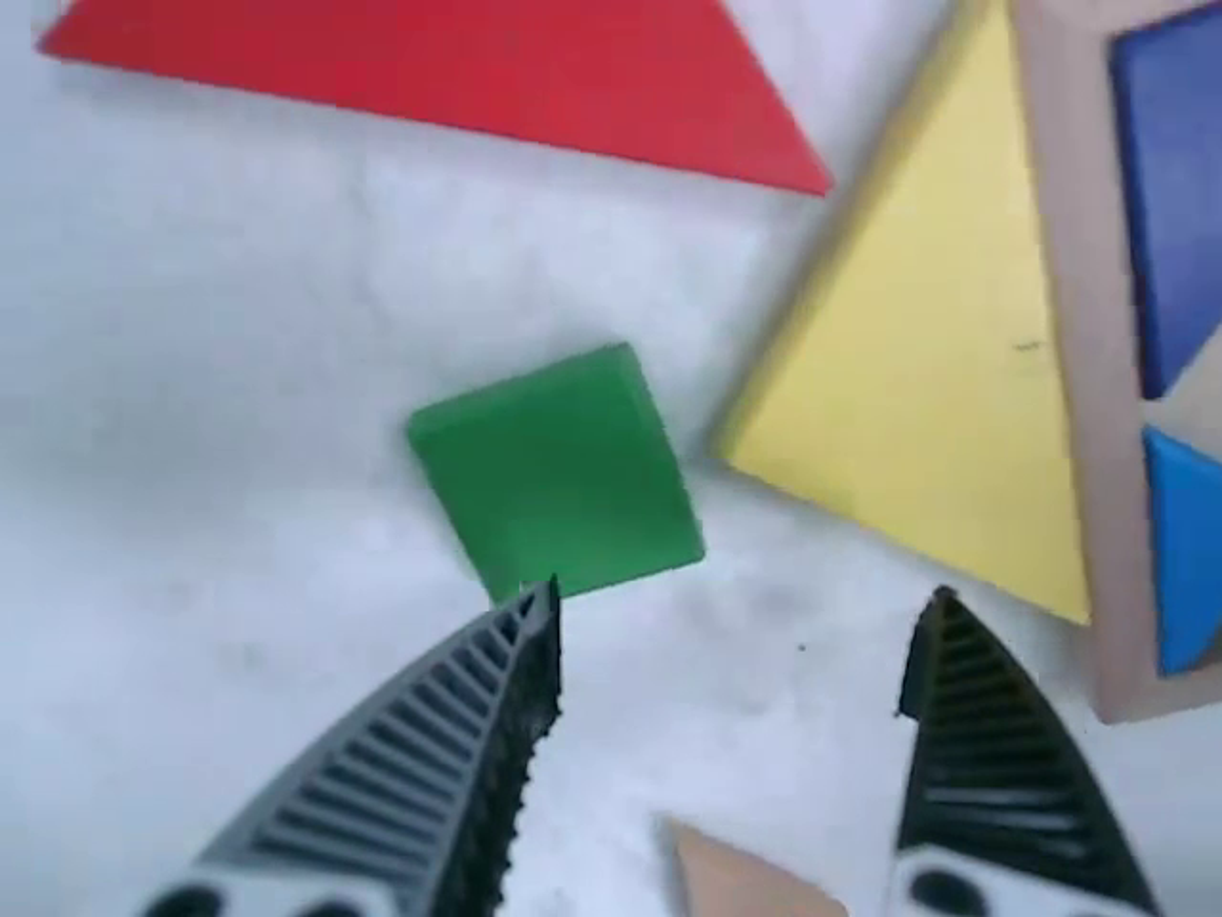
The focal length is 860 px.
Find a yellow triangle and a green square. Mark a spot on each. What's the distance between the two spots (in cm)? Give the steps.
Yellow triangle: at (927, 402), depth: about 12.0 cm
Green square: at (556, 476), depth: about 12.7 cm
Gap across the image: about 5.3 cm
Depth gap = 12.7 - 12.0 = 0.7 cm
Total distance = sqrt(gap across the image^2 + depth gap^2) = sqrt(5.3^2 + 0.7^2) = 5.3 cm
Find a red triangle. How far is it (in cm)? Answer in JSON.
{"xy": [440, 69], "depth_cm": 10.1}
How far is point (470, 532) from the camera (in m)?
0.131
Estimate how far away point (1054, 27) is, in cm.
10.0
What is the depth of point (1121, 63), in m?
0.101
